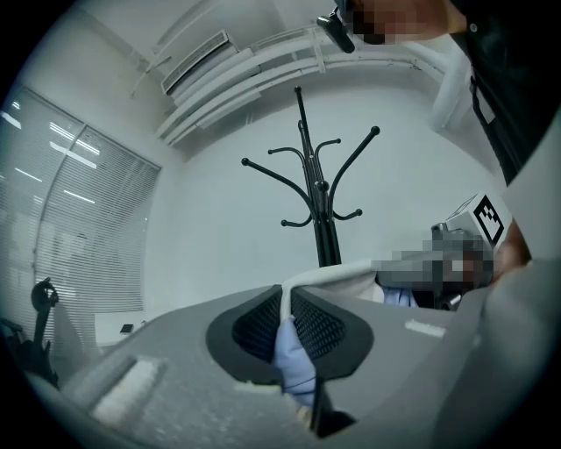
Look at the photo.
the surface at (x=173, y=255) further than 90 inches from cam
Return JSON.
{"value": false}
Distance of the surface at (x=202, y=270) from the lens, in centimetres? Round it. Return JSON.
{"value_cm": 99}
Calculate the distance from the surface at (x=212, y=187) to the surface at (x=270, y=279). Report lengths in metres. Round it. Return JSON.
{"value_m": 1.01}
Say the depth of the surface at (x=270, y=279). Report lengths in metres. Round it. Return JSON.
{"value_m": 0.77}
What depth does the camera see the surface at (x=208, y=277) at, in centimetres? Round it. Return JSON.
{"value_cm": 95}
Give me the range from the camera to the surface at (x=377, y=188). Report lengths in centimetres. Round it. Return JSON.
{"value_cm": 66}
